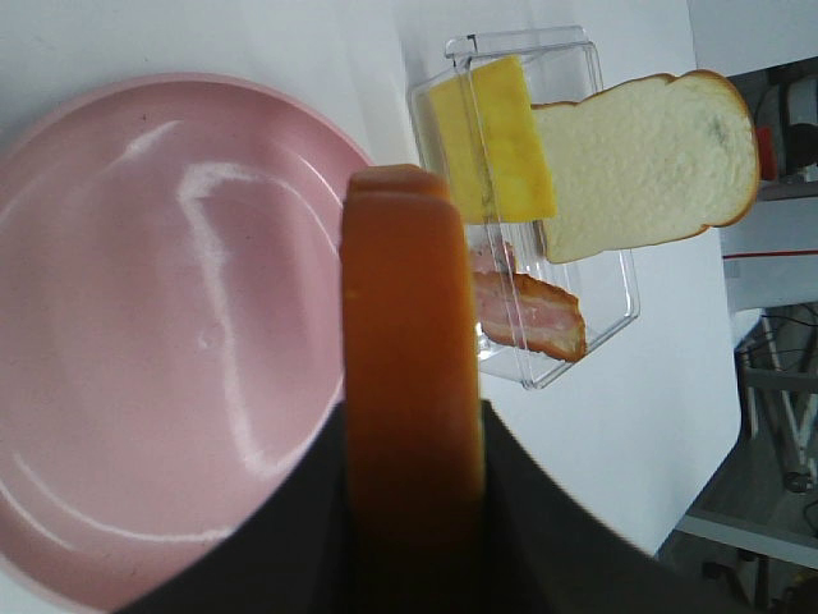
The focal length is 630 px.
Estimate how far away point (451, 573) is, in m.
0.081
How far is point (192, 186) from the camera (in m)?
0.267
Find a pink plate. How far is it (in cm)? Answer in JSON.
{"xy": [171, 204], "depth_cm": 26.1}
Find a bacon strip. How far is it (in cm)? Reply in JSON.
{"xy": [550, 310], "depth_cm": 32.9}
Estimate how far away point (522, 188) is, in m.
0.322
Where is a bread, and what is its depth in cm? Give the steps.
Pixel: (655, 156)
Edge pixels: (628, 82), (660, 242)
Size in the image = √((660 − 628)² + (242 − 82)²) = 163 px
Actual size ≈ 10.1 cm
Depth = focal length × actual size ÷ size in the image = 630 × 10.1 ÷ 163 = 39.0 cm
